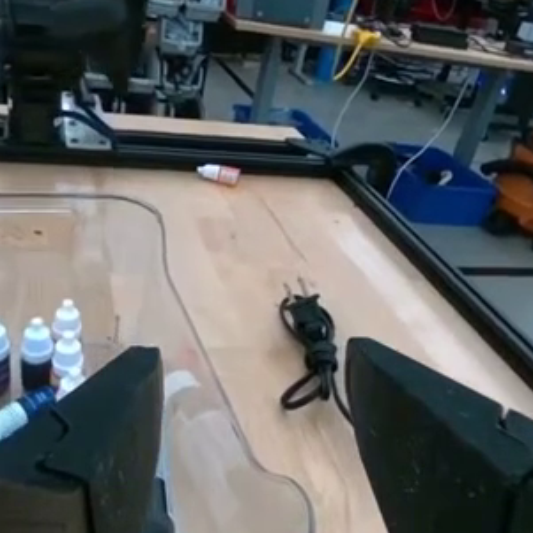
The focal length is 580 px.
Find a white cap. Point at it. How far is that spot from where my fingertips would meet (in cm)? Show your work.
Where the fingertips would meet: pixel (255, 362), depth ≈ 10.9 cm
White cap: pixel (34, 337), depth ≈ 32.3 cm
Forward = object depth - fingertip depth = 32.3 - 10.9 = 21.4 cm
Right of the fingertips ≈ -10.4 cm
Down from the fingertips ≈ 2.3 cm
Total distance = sqrt(forward^2 + right^2 + down^2) = sqrt(21.4^2 + (-10.4)^2 + 2.3^2) = 23.9 cm
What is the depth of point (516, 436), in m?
0.067
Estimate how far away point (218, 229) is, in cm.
55.5
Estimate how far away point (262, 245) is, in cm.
54.2
